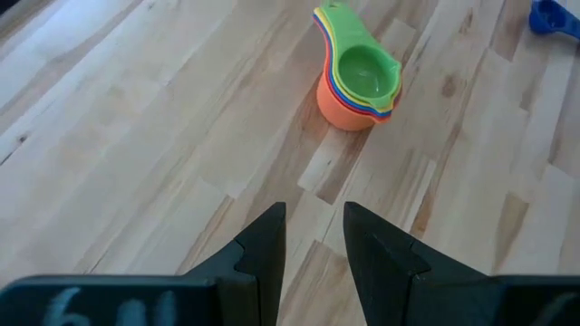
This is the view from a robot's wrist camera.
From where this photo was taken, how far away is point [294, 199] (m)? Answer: 0.308
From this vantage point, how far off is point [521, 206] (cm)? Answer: 35.2
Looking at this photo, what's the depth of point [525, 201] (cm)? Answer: 35.5
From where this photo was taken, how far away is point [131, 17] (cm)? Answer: 33.5
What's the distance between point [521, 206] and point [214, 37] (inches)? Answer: 16.6
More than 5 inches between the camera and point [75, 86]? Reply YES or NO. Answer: YES
